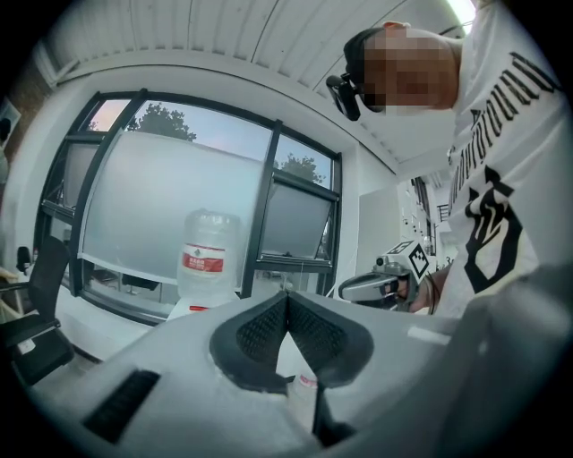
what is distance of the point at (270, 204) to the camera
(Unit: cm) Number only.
130.2
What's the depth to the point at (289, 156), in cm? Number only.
147.6
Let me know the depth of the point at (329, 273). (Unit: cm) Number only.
143.8
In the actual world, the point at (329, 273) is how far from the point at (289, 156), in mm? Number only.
1416
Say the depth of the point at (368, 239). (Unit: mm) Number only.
1152
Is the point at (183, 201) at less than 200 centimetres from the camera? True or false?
true
